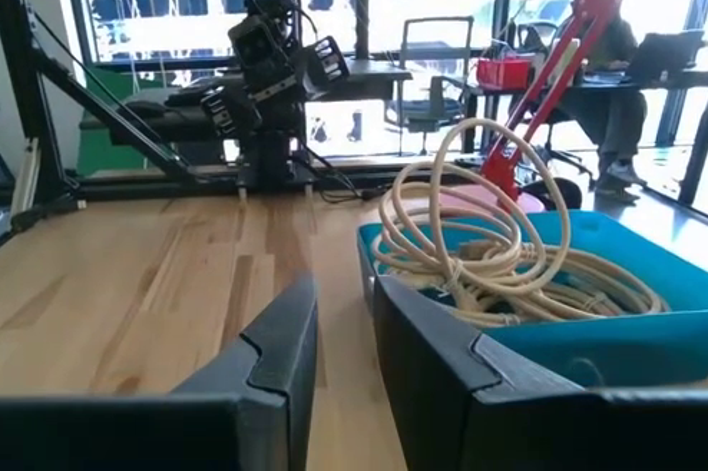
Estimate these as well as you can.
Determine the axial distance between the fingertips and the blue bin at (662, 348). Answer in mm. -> Still 174 millimetres.
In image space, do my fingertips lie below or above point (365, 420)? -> In the 2D image, the fingertips are above point (365, 420).
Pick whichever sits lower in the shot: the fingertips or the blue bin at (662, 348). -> In the shot, the blue bin at (662, 348) appears lower than the fingertips.
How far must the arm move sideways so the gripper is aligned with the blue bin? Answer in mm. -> About 239 millimetres right.
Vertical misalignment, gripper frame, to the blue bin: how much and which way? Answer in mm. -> The blue bin is 147 millimetres down.
